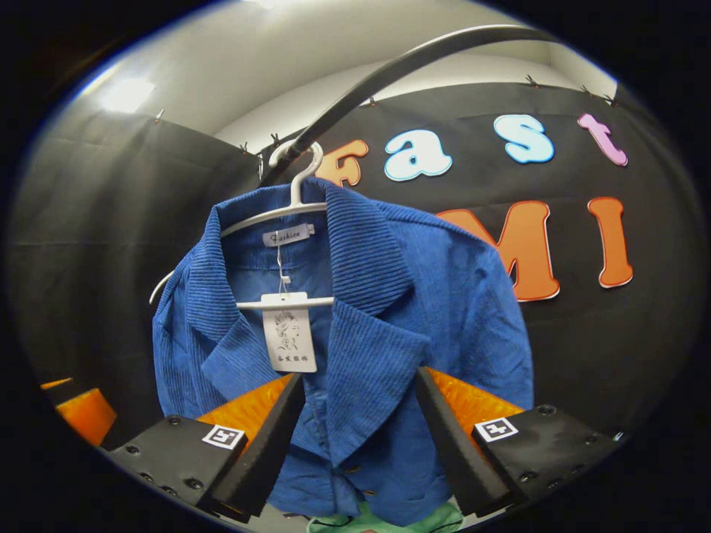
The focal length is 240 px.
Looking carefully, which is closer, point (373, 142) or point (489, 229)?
point (489, 229)

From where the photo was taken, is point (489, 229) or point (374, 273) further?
point (489, 229)

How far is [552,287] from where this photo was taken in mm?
522

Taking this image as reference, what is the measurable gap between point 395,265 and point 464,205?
0.60 m

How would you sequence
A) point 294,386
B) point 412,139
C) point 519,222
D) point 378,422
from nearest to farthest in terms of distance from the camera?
point 294,386, point 378,422, point 519,222, point 412,139

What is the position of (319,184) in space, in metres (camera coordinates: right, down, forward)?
(-0.036, -0.095, 0.227)

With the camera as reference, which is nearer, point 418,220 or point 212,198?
point 418,220

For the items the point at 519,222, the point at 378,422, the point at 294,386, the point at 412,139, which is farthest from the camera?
the point at 412,139

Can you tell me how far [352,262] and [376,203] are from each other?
80 mm

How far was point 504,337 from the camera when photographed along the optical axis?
184mm

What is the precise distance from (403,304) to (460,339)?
7.7cm

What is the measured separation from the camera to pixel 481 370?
191mm

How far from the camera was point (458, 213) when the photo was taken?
67.9 cm

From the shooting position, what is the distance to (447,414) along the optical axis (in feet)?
0.28

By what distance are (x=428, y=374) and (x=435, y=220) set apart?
162 mm

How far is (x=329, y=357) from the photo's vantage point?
0.20 metres

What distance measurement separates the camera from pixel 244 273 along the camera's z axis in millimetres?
258

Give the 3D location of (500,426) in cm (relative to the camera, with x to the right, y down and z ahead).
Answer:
(5.9, 7.2, 6.1)

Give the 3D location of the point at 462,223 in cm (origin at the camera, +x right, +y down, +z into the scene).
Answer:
(33.0, -15.3, 67.0)

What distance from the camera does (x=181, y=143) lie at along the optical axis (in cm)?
77.6

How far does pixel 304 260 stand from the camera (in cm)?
25.3

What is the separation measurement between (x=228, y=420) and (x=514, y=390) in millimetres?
247

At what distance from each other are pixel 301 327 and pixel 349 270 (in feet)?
0.34
